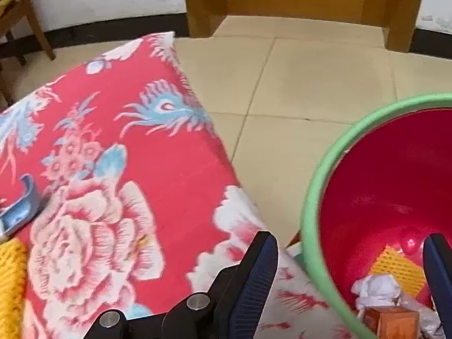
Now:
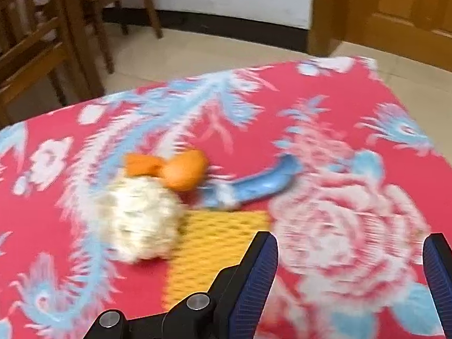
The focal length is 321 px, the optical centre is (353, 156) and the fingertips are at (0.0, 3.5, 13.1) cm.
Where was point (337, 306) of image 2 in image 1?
[69, 333]
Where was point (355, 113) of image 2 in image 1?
[120, 103]
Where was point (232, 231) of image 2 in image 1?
out of view
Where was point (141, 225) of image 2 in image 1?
out of view
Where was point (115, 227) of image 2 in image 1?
out of view
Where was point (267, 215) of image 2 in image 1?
[22, 242]
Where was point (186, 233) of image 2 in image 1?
out of view
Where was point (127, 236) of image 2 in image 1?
out of view
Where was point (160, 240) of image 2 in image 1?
out of view
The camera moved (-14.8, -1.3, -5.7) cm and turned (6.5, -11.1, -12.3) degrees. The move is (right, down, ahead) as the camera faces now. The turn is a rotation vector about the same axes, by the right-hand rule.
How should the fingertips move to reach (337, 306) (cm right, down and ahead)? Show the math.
Match in image 1: (69, 333)
Lens distortion: too large to triangulate
Depth ~ 18.2 cm
Right of the camera ~ -1.0 cm
Down from the camera ~ 9.2 cm
From the fingertips = (right, down, depth) - fingertips = (-1.0, 9.2, 18.2) - (0.0, 3.5, 13.1) = (-1.0, 5.7, 5.1) cm
Between the fingers? no
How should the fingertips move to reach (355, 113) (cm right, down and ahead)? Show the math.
Match in image 1: (120, 103)
Lens distortion: too large to triangulate
Depth ~ 31.8 cm
Right of the camera = (x - centre x) * depth / focal length = (355 - 353) * 31.8 / 321 = 0.2 cm
Down from the camera = (y - centre y) * depth / focal length = (113 - 156) * 31.8 / 321 = -4.3 cm
From the fingertips = (right, down, depth) - fingertips = (0.2, -4.3, 31.8) - (0.0, 3.5, 13.1) = (0.2, -7.8, 18.7) cm
Between the fingers? no
